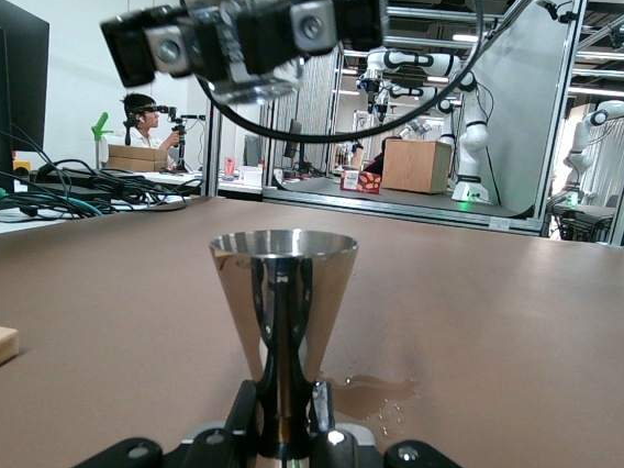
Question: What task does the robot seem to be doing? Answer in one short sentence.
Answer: It seems to be handling a metal measuring vessel, perhaps for pouring a drink.

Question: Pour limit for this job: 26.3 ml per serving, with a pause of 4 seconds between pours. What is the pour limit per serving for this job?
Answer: 26.3 ml

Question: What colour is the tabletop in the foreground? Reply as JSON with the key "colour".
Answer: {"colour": "brown"}

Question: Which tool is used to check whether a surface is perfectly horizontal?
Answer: A spirit level

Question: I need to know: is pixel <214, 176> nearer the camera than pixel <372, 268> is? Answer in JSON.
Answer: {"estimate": false}

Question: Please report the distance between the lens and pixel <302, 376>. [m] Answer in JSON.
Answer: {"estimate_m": 0.115}

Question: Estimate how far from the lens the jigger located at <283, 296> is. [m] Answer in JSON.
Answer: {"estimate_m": 0.105}

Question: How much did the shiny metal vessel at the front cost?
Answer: Can't tell from the photo.

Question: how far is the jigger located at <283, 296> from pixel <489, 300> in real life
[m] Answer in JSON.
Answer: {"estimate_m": 0.483}

